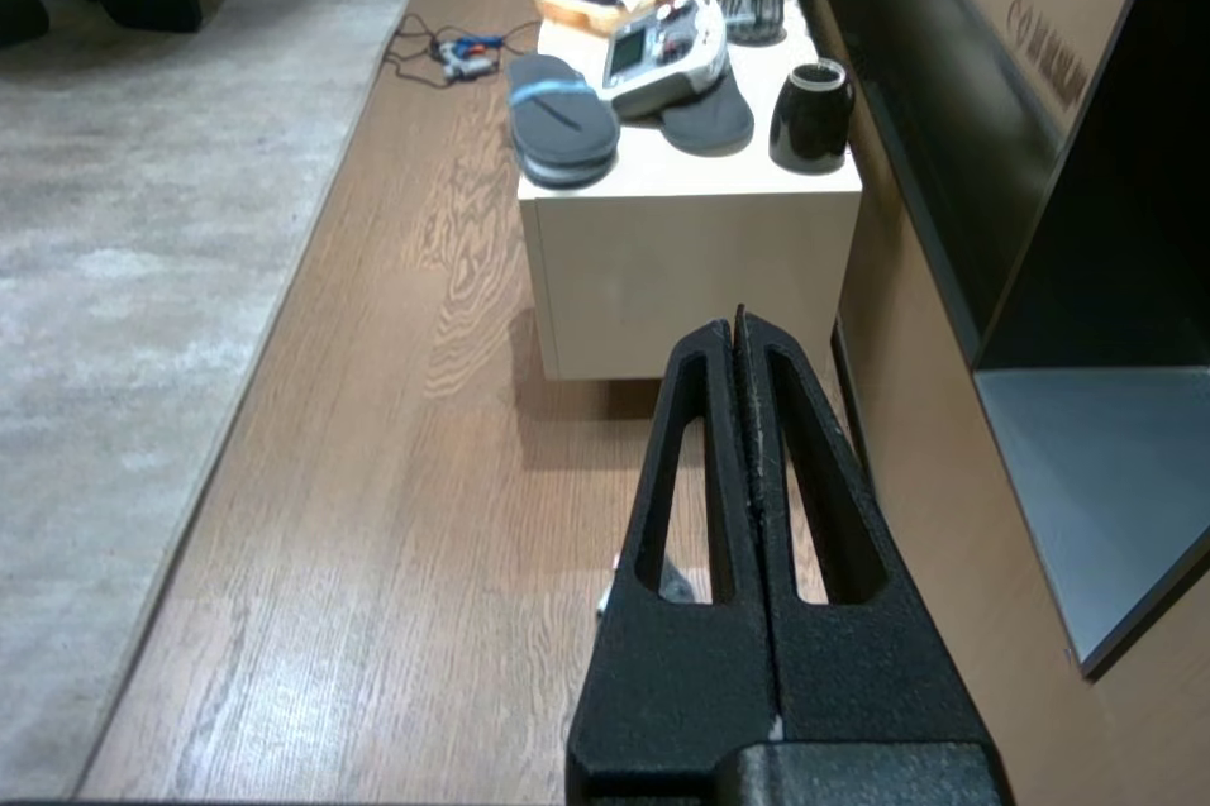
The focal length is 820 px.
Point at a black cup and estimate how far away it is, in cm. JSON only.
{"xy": [814, 99], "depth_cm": 86.9}
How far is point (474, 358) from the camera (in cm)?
127.3
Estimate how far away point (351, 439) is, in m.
1.162
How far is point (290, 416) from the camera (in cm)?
119.1
